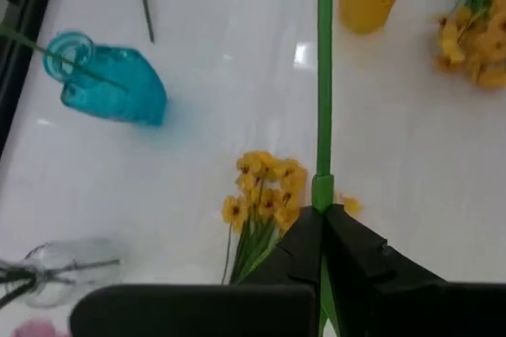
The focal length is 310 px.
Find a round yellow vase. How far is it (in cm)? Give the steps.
Pixel: (367, 23)
Endpoints: (340, 16), (387, 16)
Size in the image = 387 - 340 = 47 px
Real size: about 5.3 cm
Depth = focal length * real size / size in the image = 310 * 5.3 / 47 = 35.0 cm
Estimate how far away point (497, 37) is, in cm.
27.7
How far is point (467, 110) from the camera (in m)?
0.34
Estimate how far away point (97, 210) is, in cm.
36.3
